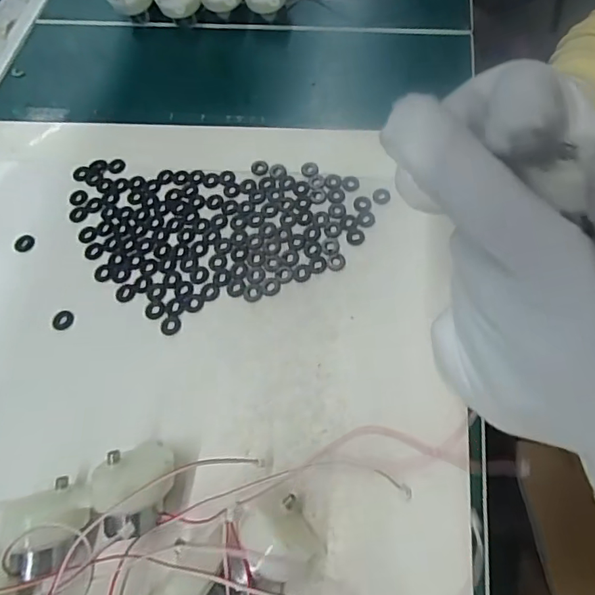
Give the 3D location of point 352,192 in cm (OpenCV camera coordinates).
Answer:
(3.5, -6.6, 28.3)

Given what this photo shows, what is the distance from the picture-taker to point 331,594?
233 millimetres

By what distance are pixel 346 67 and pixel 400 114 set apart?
0.734ft

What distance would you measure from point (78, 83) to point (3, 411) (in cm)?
22.4

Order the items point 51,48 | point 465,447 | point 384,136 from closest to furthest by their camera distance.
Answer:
point 384,136
point 465,447
point 51,48

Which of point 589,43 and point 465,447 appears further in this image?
point 589,43

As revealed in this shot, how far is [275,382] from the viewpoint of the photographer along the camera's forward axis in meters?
0.26

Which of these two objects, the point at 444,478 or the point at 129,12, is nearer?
the point at 444,478

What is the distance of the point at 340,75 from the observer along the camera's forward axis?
0.33m

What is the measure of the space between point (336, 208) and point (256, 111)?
100 millimetres

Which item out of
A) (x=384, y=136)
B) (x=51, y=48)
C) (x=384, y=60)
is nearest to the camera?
(x=384, y=136)

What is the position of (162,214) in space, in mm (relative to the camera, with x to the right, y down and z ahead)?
(-81, -55, 305)

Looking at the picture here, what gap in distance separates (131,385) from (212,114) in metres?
0.18

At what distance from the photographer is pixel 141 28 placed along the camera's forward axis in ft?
1.19

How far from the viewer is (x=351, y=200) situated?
282 mm

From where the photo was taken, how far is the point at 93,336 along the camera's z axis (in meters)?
0.29

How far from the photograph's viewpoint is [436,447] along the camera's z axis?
22.5 cm

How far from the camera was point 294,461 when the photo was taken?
0.823ft

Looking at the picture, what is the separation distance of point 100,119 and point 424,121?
278mm

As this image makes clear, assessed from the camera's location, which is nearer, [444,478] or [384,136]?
[384,136]

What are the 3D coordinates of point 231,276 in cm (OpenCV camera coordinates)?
(-3.5, -1.5, 28.4)

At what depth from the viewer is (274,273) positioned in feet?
0.92

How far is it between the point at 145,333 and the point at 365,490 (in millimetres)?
142
